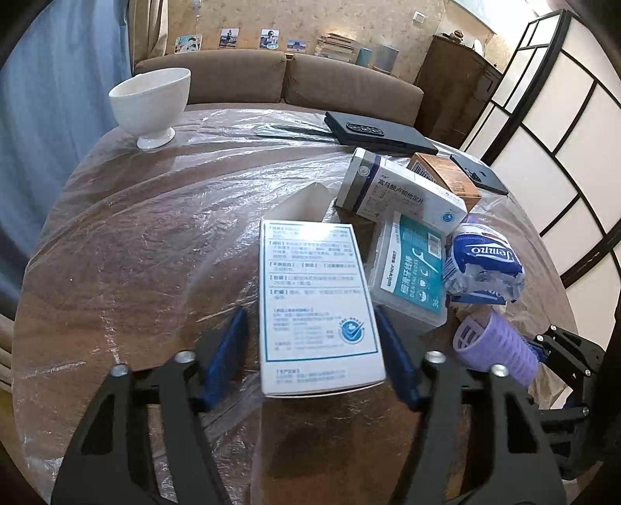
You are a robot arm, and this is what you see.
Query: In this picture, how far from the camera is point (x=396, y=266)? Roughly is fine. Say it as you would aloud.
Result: twelve centimetres
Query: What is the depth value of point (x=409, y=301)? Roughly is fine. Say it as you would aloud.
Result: eleven centimetres
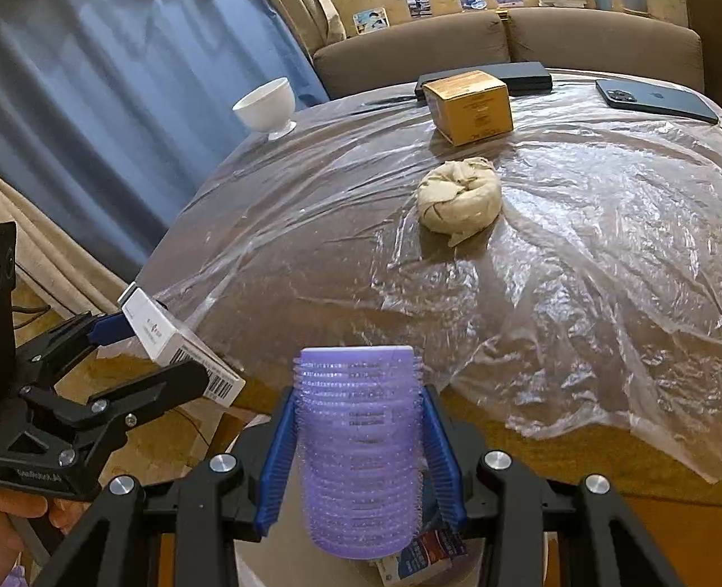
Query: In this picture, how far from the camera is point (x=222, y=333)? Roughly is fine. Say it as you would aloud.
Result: twenty-three centimetres
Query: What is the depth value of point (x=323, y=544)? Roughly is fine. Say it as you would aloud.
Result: nine centimetres
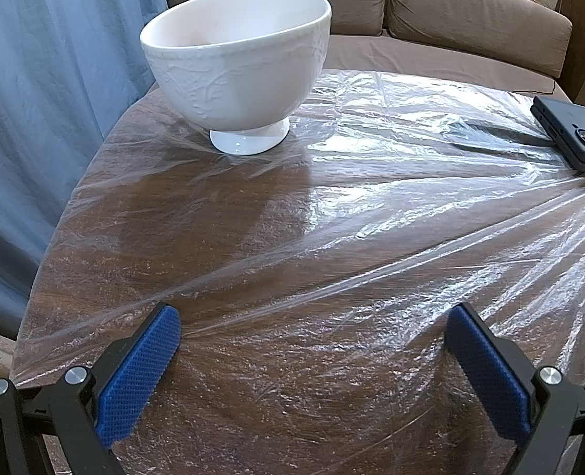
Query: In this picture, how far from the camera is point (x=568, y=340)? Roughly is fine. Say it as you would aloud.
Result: nine centimetres
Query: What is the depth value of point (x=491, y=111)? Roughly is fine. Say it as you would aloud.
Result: seventeen centimetres
